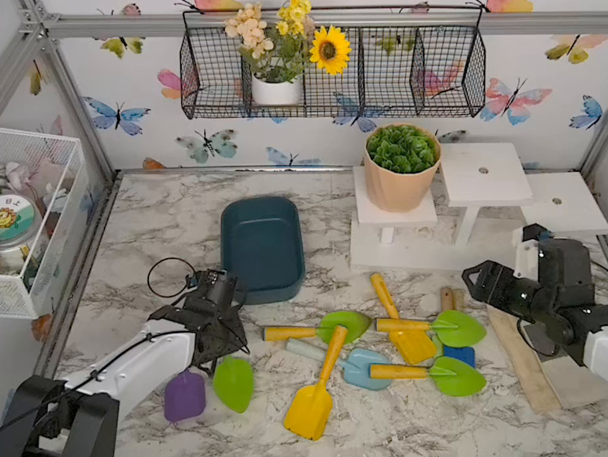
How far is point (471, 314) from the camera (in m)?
0.994
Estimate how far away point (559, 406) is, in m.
0.870
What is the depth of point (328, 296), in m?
1.015
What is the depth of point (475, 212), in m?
0.993
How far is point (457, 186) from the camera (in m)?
0.895
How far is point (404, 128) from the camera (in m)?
0.897
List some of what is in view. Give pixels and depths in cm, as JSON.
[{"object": "yellow shovel orange handle", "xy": [307, 414], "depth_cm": 86.8}, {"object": "green shovel", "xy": [454, 375], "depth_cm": 88.9}, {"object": "yellow square scoop", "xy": [416, 346], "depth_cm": 93.9}, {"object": "blue shovel wooden handle", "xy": [452, 300], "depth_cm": 98.1}, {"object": "green shovel", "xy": [357, 325], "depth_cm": 96.2}, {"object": "dark teal storage box", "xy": [267, 230], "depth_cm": 110.6}]
